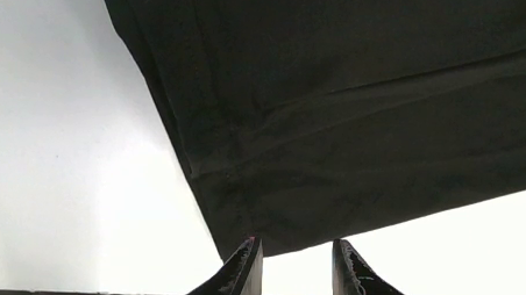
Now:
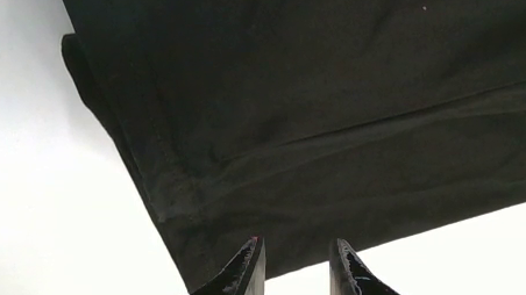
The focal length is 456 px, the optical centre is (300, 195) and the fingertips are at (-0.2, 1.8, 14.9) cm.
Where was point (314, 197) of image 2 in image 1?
[362, 158]
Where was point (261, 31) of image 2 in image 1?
out of view
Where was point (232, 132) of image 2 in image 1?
[277, 75]
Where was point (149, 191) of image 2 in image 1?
[184, 138]
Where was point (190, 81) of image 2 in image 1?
[234, 10]
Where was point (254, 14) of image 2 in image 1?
out of view
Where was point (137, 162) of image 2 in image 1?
[172, 102]
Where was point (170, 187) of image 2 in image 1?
[207, 135]
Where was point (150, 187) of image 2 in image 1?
[185, 133]
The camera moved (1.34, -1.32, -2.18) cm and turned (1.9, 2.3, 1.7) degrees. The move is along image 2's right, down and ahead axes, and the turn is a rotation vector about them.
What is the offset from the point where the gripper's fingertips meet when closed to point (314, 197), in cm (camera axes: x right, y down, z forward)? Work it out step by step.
Match in image 1: (362, 158)
Lens distortion: small
With the camera's turn undone = (362, 158) rotated by (-1.9, -2.3, -1.7) degrees = (342, 172)
Disparity in x = 342 - 314 = 28 px
Pixels from centre = 342 - 300 = 42 px
Depth = (focal length * move right - pixels from centre * move ahead) / disparity = (456 * 1.34 - 42 * (-2.18)) / 28 = (611.04 - (-91.56)) / 28 = 702.6 / 28 = 25.1 cm
Right of the camera = (x - centre x) * depth / focal length = (314 - 300) * 25.1 / 456 = 0.8 cm
Down from the camera = (y - centre y) * depth / focal length = (197 - 195) * 25.1 / 456 = 0.1 cm
Offset = (right, down, depth) - fingertips = (0.8, 0.1, 25.1) - (-0.2, 1.8, 14.9) = (1.0, -1.7, 10.2) cm
Is that point where the fingertips would close? no
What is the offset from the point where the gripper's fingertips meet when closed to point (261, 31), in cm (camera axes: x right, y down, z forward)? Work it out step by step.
Match in image 1: out of view, so can't triangulate
Depth by eye ~ 18.7 cm
Right of the camera = (x - centre x) * depth / focal length = (261 - 300) * 18.7 / 456 = -1.6 cm
Down from the camera = (y - centre y) * depth / focal length = (31 - 195) * 18.7 / 456 = -6.7 cm
Offset = (right, down, depth) - fingertips = (-1.6, -6.7, 18.7) - (-0.2, 1.8, 14.9) = (-1.4, -8.5, 3.8) cm
Is that point where the fingertips would close? no
